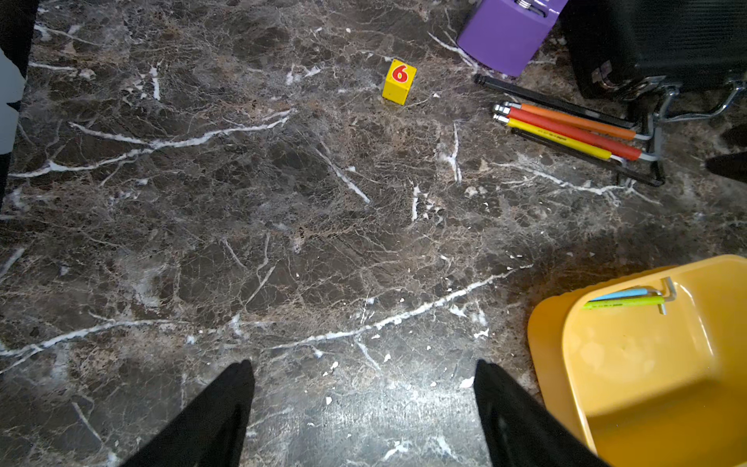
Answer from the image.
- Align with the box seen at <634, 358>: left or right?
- I'd say right.
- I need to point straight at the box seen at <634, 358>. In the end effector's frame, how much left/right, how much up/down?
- Go 29.9 centimetres to the right and 16.8 centimetres down.
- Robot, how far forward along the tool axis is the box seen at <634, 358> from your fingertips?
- 13.7 centimetres or so.
